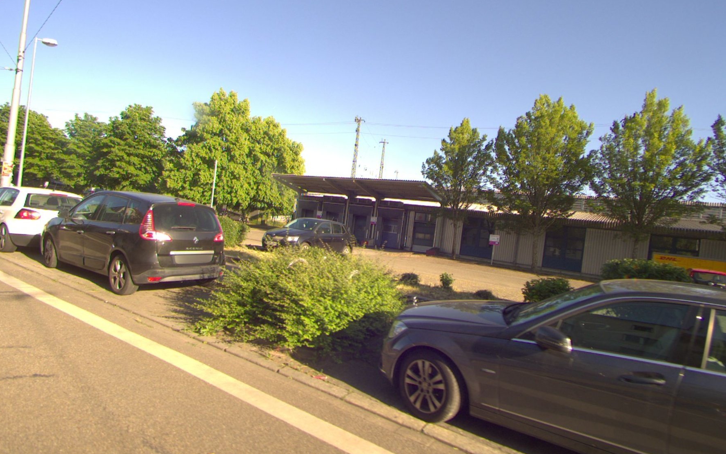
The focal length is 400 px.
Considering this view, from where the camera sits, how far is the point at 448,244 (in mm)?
31648

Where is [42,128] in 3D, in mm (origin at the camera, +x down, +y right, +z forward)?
(-11970, -40603, 52221)

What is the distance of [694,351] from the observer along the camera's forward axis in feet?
8.42

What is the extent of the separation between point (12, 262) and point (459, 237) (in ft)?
89.1

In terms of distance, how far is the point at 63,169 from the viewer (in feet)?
165

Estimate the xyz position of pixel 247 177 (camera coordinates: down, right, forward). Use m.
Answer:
(-5.10, -12.52, 44.06)

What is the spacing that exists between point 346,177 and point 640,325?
29.0 m

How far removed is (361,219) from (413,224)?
5.33 m

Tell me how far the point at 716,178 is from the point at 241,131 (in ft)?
133

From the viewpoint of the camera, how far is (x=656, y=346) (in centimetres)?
379

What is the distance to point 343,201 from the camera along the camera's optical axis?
3675 centimetres

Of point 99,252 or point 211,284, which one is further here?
point 211,284

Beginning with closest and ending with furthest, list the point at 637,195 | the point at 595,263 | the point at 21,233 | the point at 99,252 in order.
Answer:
the point at 99,252 → the point at 21,233 → the point at 637,195 → the point at 595,263

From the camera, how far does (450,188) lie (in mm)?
25705

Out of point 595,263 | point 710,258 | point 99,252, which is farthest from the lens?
point 595,263

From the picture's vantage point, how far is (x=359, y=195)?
37.4 m

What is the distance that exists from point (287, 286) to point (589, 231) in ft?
88.3

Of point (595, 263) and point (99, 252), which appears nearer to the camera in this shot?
point (99, 252)

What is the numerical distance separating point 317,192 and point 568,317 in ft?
124

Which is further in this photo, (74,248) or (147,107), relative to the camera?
(147,107)

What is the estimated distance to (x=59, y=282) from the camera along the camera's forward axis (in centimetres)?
714

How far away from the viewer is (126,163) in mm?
45654

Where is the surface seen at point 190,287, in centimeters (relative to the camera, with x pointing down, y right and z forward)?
(112, -328, 774)
